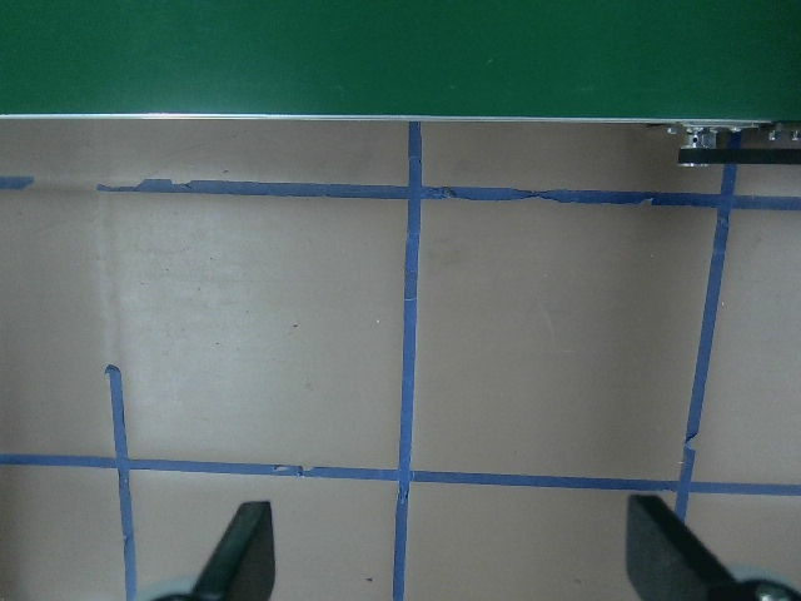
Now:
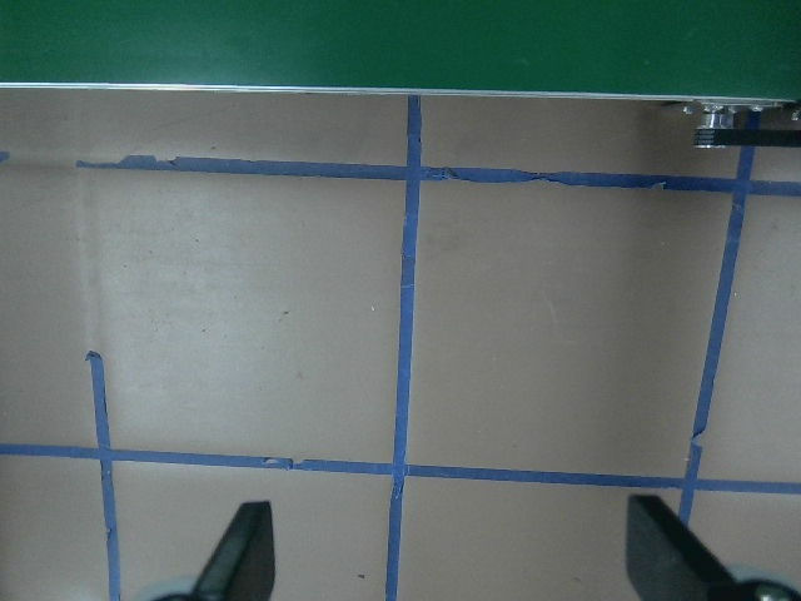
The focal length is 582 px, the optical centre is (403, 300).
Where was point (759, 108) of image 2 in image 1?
[737, 129]
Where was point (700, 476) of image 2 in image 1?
[694, 479]
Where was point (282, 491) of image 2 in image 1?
[292, 497]
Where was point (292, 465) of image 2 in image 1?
[301, 472]
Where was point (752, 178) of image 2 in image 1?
[736, 193]
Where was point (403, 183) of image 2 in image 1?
[405, 202]
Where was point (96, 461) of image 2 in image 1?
[114, 470]
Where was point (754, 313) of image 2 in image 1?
[741, 321]
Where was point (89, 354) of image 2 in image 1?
[108, 368]
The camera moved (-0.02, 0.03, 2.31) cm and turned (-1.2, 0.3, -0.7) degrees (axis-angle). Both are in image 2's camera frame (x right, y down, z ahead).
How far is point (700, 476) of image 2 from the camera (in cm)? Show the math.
Same point in image 1: (694, 479)
Lens distortion: small
Corrected for the turn = (694, 479) rotated by (1.2, -0.3, 0.7) degrees = (686, 469)
Shift in x = 686 - 700 = -14 px
Pixels from centre = 686 - 403 = 283 px
Depth = (focal length * move right - pixels from centre * move ahead) / shift = (582 * (-0.02) - 283 * 2.31) / (-14) = (-11.64 - 653.73) / (-14) = -665.37 / (-14) = 47.5 cm
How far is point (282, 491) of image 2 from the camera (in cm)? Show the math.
Same point in image 1: (292, 497)
Lens distortion: small
Corrected for the turn = (292, 497) rotated by (1.2, -0.3, 0.7) degrees = (287, 482)
Shift in y = 482 - 491 = -9 px, too small to triangulate
Depth ≈ 49.2 cm
